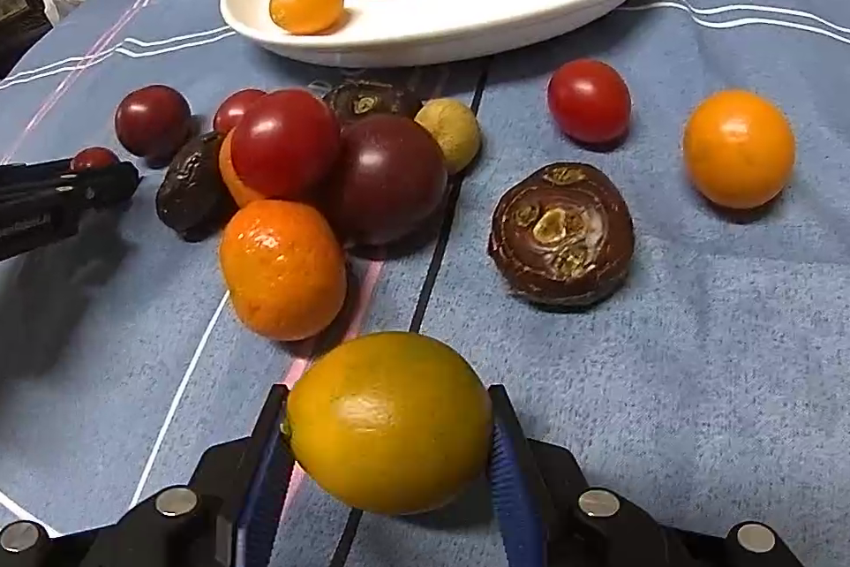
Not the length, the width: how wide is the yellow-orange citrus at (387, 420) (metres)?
0.039 m.
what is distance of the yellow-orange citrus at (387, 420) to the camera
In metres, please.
0.094 m.
